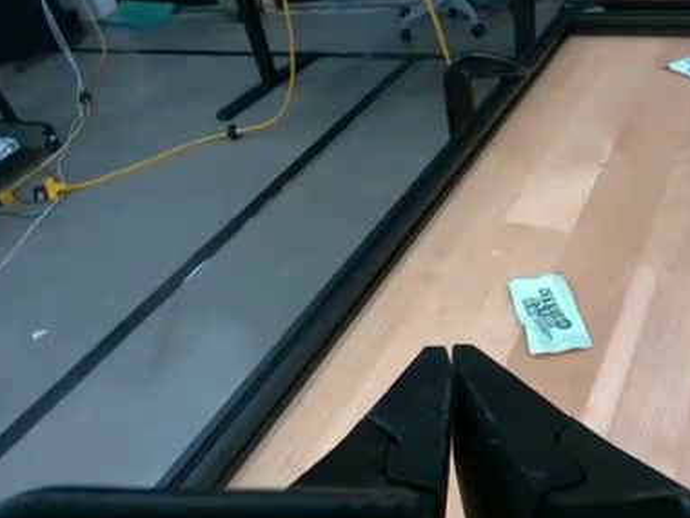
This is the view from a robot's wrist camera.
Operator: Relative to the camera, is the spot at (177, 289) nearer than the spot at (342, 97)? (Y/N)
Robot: Y.
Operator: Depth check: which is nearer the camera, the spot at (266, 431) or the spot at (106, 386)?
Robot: The spot at (266, 431).
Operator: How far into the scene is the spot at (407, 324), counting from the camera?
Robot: 34.9 cm.
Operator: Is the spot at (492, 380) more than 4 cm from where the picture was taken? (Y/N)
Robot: Y.
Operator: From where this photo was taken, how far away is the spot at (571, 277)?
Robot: 34.9 cm.
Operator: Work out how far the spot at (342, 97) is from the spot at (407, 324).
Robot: 265.2 cm.
